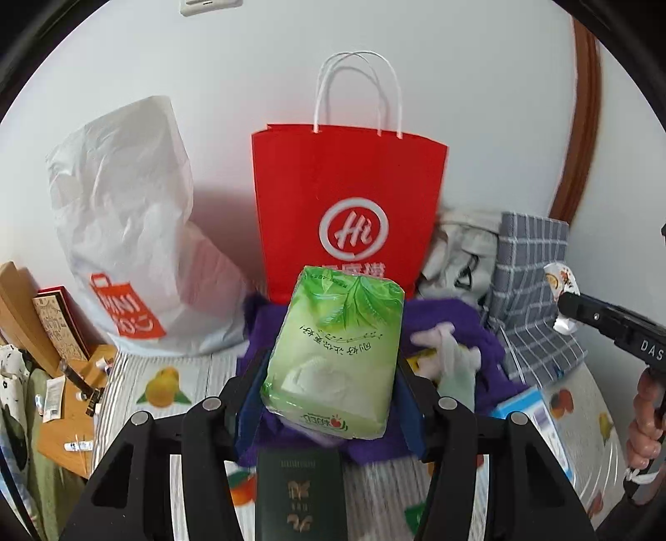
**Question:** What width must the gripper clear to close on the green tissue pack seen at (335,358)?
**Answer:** 5.2cm or so.

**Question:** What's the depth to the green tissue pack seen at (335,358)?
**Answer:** Around 10.1cm.

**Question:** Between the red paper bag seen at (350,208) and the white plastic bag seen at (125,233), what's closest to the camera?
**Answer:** The closer one is the white plastic bag.

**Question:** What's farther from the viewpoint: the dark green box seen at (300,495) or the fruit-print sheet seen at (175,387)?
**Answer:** That would be the fruit-print sheet.

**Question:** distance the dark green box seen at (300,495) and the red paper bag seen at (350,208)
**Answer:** Best guess: 29.7cm.

